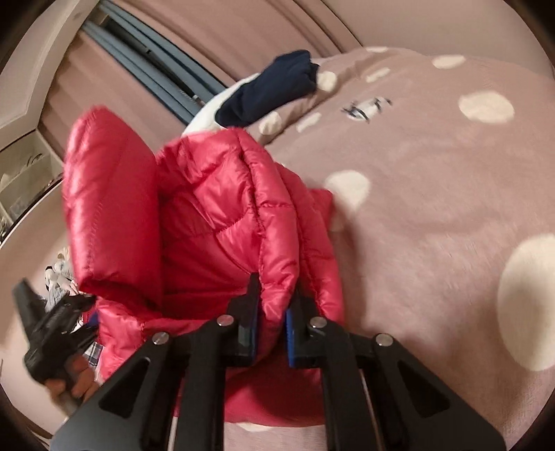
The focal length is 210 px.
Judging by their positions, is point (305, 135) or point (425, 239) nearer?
point (425, 239)

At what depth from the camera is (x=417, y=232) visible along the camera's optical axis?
10.9 centimetres

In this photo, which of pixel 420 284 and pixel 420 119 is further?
pixel 420 119

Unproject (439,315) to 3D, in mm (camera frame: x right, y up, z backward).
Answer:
(78, -43, -74)

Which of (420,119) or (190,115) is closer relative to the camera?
(420,119)

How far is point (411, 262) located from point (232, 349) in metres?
0.10

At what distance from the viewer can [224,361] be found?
6.1 centimetres

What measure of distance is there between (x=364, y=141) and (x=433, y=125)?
0.09m

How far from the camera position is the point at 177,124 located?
120.2 centimetres

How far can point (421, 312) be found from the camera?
0.271 ft

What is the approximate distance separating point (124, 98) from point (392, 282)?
174.4 cm

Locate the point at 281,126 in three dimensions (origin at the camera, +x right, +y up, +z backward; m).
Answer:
(0.008, 0.252, -0.497)

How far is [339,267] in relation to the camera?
13.9 centimetres

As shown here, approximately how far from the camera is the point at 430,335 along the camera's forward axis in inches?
2.82

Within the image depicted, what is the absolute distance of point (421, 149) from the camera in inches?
5.57

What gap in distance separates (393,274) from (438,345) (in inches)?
2.04

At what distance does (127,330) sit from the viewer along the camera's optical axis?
0.07 meters

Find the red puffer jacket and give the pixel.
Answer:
[215,208]
